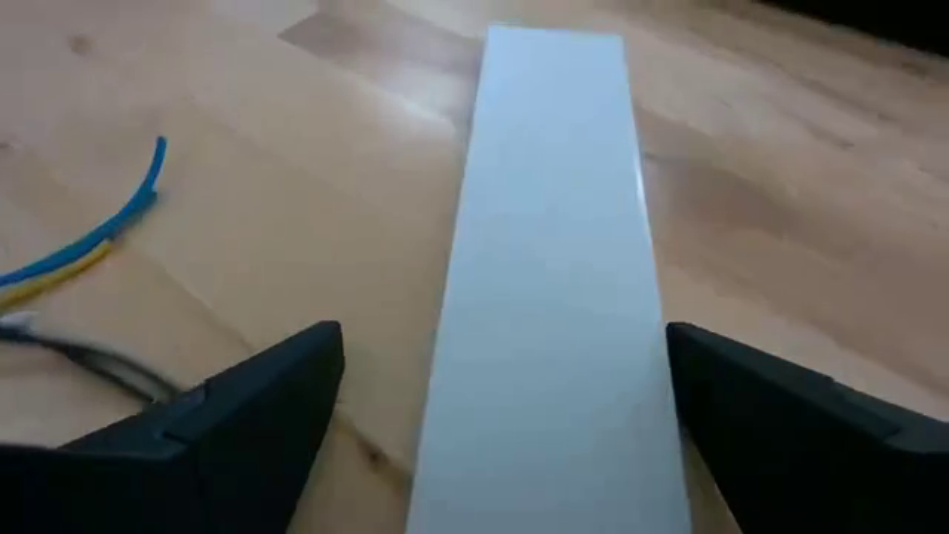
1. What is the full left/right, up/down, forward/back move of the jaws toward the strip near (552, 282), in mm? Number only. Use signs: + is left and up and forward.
-6, +16, +1
